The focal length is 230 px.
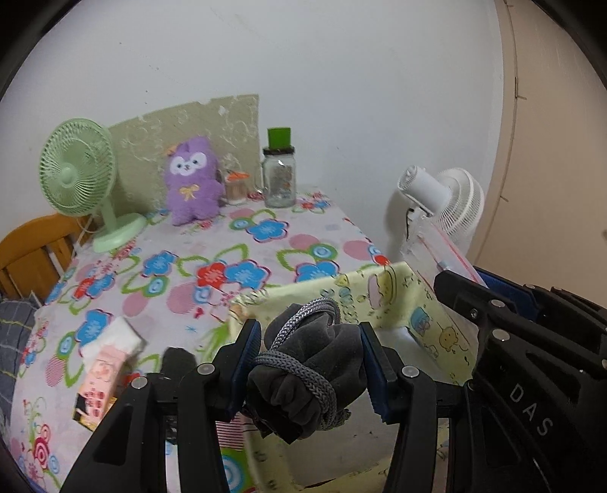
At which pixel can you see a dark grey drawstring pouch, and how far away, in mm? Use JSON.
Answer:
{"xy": [309, 374], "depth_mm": 75}

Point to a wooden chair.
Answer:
(30,247)

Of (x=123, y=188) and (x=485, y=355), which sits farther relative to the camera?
(x=123, y=188)

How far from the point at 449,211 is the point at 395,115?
345 mm

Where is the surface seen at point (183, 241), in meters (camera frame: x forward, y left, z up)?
(0.420, 0.246, 0.047)

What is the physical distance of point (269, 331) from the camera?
0.099 m

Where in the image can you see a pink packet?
(101,376)

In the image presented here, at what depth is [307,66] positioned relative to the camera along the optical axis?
45.2 cm

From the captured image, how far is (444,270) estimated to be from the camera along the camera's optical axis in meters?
0.114

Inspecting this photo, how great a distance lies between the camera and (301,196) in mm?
599

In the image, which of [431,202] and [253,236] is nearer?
[253,236]

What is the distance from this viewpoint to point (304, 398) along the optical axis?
0.229ft

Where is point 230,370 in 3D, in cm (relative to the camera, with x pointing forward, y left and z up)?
(7.5, 2.7, -3.8)

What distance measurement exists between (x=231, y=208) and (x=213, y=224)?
86mm

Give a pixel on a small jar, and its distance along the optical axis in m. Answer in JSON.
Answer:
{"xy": [236, 188], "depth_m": 0.533}

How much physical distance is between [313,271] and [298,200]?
0.951 feet

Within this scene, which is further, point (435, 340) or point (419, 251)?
point (435, 340)

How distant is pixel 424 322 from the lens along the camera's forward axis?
0.218 meters

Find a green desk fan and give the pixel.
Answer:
(80, 175)

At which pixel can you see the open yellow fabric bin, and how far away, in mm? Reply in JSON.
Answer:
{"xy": [417, 311], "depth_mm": 228}

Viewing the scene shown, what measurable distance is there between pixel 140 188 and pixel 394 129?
0.788 meters

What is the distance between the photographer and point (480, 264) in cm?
97.3

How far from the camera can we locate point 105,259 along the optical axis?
373 mm
